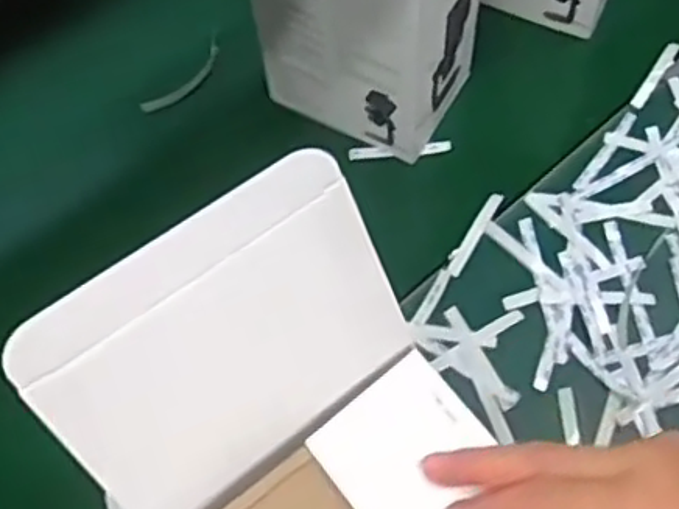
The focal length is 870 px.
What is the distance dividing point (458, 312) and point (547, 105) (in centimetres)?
40.0

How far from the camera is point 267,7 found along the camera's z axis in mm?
661

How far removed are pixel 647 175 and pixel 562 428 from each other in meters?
0.23

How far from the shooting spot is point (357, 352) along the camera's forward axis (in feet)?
1.37

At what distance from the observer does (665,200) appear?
0.71 metres

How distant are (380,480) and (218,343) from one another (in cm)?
10.4

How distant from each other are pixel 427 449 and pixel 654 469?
0.10 metres

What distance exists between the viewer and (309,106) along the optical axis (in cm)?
75.3

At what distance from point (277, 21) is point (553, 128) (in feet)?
1.48

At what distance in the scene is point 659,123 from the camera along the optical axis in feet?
2.44

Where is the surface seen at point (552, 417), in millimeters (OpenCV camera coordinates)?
(159, 118, 647)

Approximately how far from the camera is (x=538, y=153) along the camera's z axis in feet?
3.29

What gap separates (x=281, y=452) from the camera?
42.0 cm

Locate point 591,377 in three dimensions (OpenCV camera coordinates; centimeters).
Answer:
(19.2, 9.1, 65.8)

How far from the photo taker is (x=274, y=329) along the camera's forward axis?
392 mm

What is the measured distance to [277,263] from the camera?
14.64 inches

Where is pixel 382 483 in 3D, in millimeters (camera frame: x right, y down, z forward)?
(22, 103, 418)
